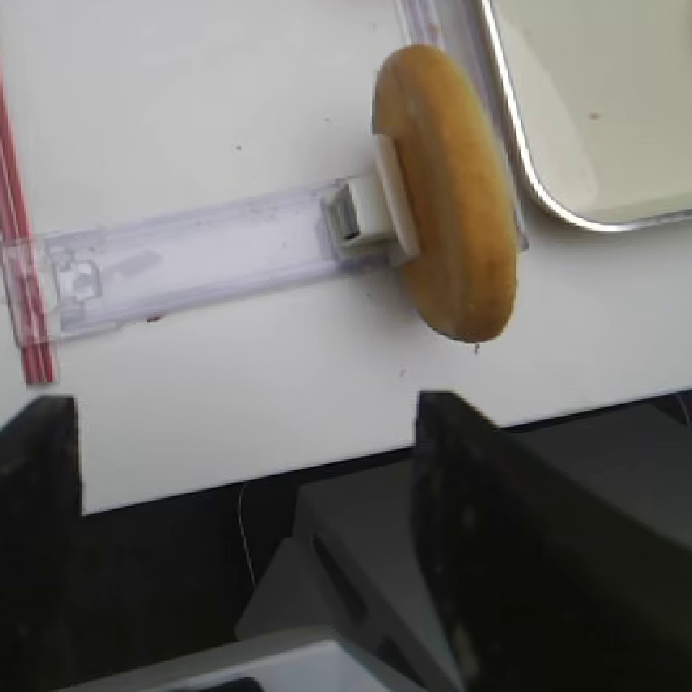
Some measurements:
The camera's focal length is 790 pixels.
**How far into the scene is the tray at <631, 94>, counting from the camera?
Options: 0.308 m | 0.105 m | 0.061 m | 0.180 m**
0.308 m

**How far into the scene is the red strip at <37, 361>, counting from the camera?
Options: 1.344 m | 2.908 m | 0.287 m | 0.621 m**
0.287 m

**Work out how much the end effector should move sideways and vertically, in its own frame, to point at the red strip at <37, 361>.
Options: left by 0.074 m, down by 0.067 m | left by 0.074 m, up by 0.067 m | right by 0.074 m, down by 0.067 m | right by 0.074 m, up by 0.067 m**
left by 0.074 m, down by 0.067 m

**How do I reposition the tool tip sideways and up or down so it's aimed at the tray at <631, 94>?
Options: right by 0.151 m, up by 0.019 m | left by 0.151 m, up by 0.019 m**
right by 0.151 m, up by 0.019 m

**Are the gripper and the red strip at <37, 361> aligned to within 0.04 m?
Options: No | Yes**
No

